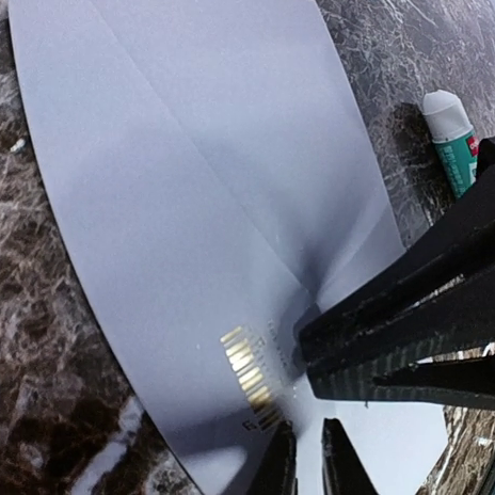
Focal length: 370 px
1. aim check on the envelope near (x=207, y=163), tolerance 5 centimeters
no
2. With 7 centimeters more along my pointing direction, would I still be short of the envelope near (x=207, y=163)?
no
3. Are the gripper and the green glue stick near (x=456, y=145) aligned to within 5 centimeters?
no
4. Forward gap along the tool axis between gripper tips and the green glue stick near (x=456, y=145)?
11 centimeters
